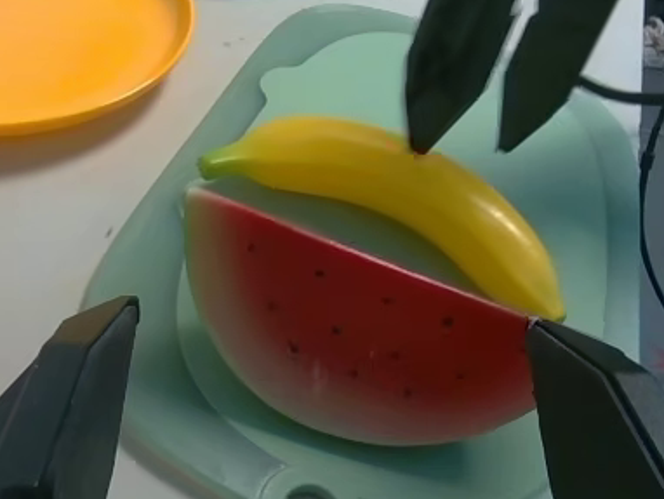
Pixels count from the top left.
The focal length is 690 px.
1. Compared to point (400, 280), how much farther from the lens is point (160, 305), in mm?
51 millimetres
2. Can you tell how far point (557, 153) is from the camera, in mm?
381 millimetres
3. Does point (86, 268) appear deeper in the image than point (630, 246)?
No
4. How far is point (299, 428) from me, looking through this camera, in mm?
227 millimetres
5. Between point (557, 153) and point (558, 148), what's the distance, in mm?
6 millimetres
